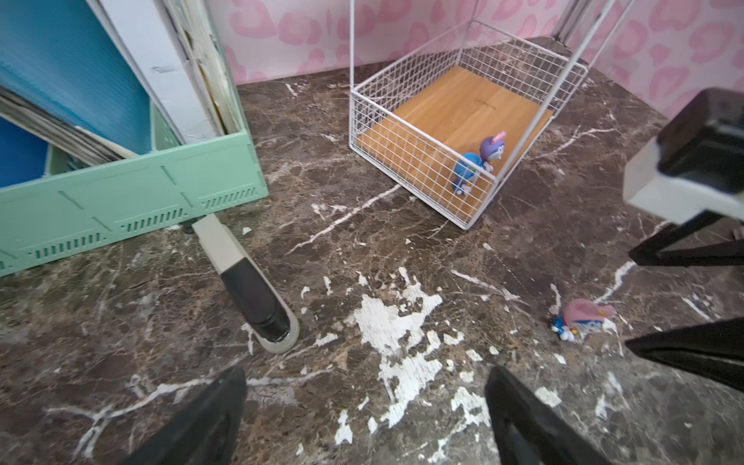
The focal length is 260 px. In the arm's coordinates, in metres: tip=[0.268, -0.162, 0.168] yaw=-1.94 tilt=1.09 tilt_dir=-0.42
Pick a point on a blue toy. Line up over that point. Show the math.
Blue toy: at (492, 146)
Spot straight below the gripper: (346, 406)
Offset right in the picture ≈ 0.168 m
Offset up in the picture ≈ 0.253 m
Picture right, in the arm's axes = (cos(yaw), sin(yaw)) = (cos(-1.94), sin(-1.94)) = (-0.361, -0.933)
Picture up, in the arm's axes = (-sin(yaw), cos(yaw)) = (0.933, -0.361)
Move = offset right * picture right + offset up * picture up = 0.168 * (-0.361, -0.933) + 0.253 * (0.933, -0.361) = (0.175, -0.248) m
Target = tip + move = (0.268, -0.162) + (0.175, -0.248) = (0.443, -0.410) m
Length of the move = sqrt(0.175^2 + (-0.248)^2) = 0.304 m
Lined up already (within 0.02 m)? 0.304 >= 0.02, so no
